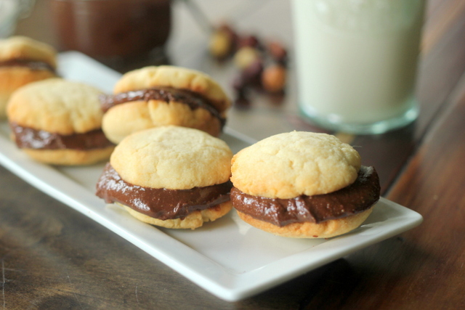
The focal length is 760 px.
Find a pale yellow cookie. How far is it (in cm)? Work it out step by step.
Position in the image: (295, 166)
Endpoints: (232, 170), (359, 160)
Size in the image = √((359 - 232)² + (170 - 160)²) = 127 px
Physical size ≈ 4.8 cm
Distance = focal length · physical size / size in the image = 760 · 4.8 / 127 = 28.7 cm
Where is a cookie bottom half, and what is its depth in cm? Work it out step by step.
Position in the image: (309, 227)
Endpoints: (243, 220), (360, 224)
Size in the image = √((360 - 243)² + (224 - 220)²) = 117 px
Physical size ≈ 4.4 cm
Distance = focal length · physical size / size in the image = 760 · 4.4 / 117 = 28.6 cm
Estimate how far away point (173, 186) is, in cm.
30.0
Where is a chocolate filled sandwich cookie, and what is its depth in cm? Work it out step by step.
Position in the image: (302, 185)
Endpoints: (231, 179), (379, 192)
Size in the image = √((379 - 231)² + (192 - 179)²) = 149 px
Physical size ≈ 5.6 cm
Distance = focal length · physical size / size in the image = 760 · 5.6 / 149 = 28.6 cm
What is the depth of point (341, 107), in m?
0.406
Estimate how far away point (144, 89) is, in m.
0.342
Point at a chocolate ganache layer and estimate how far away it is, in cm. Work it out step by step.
Position in the image: (312, 204)
Endpoints: (235, 208), (379, 194)
Size in the image = √((379 - 235)² + (208 - 194)²) = 145 px
Physical size ≈ 5.4 cm
Distance = focal length · physical size / size in the image = 760 · 5.4 / 145 = 28.3 cm
